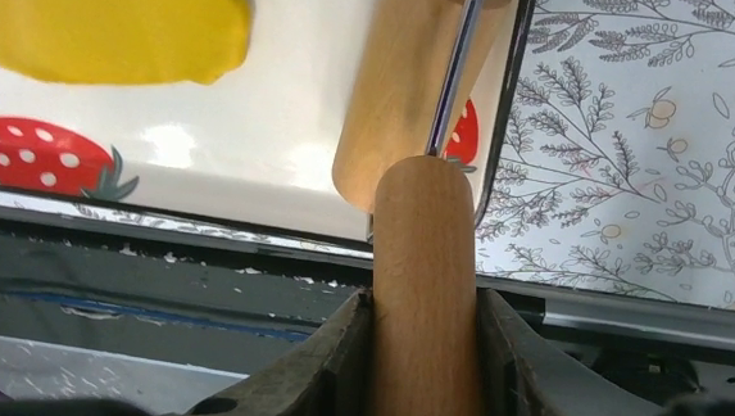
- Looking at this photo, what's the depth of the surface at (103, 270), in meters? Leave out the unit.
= 0.367
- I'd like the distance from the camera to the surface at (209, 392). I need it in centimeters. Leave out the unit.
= 45.1
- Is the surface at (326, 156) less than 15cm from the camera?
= nope
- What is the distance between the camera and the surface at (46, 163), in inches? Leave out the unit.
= 12.1
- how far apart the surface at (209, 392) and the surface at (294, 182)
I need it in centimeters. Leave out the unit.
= 25.0
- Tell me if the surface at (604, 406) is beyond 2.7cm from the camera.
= yep
